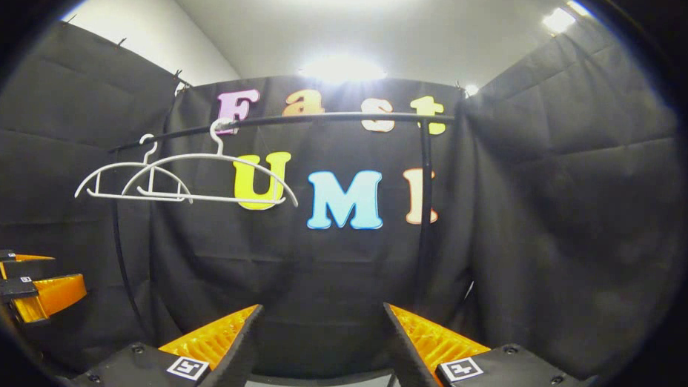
Now find how far point (322,273) is from point (386,60). [millimetres] Leave out the unit.

2831

Now find how far point (310,185) is from point (503,153). [millimetres] Leave out the unit.

916

Now find how far point (344,116) is from point (247,153). [millimetres] Leave out the unit.

854

how much behind point (503,153) is point (247,153)
[millimetres] Leave out the unit.

261

Depth order question: does point (310,185) come after point (386,60) going away from the camera? True or false?

False

Say which is more distant from the camera: point (344,116) or point (200,67).

point (200,67)

